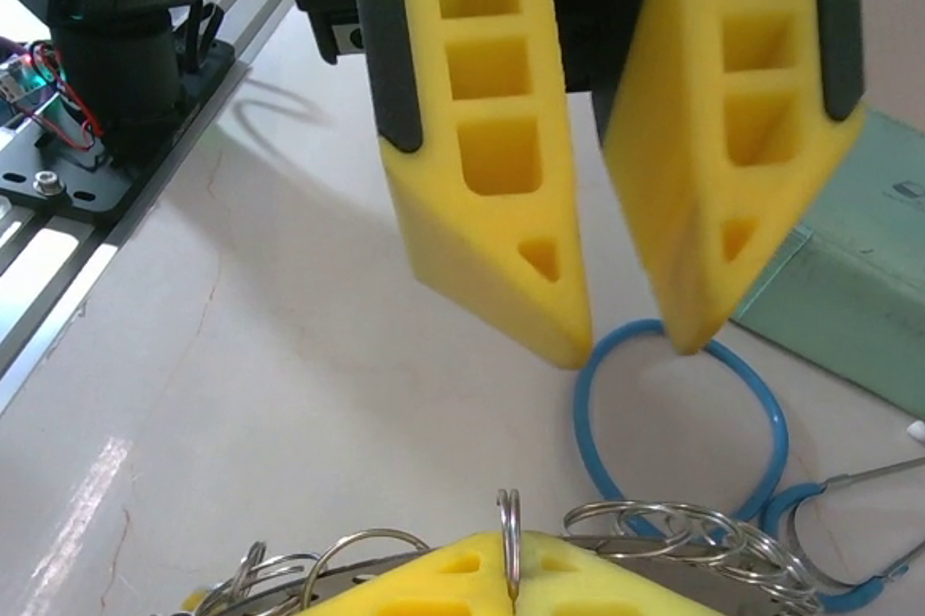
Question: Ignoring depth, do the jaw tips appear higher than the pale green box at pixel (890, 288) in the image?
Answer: no

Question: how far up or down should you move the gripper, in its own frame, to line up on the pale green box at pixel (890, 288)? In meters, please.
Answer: down 0.067

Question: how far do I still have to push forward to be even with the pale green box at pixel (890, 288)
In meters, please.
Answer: 0.284

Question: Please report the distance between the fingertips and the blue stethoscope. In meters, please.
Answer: 0.296

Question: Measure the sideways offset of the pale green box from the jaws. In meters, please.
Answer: right 0.230

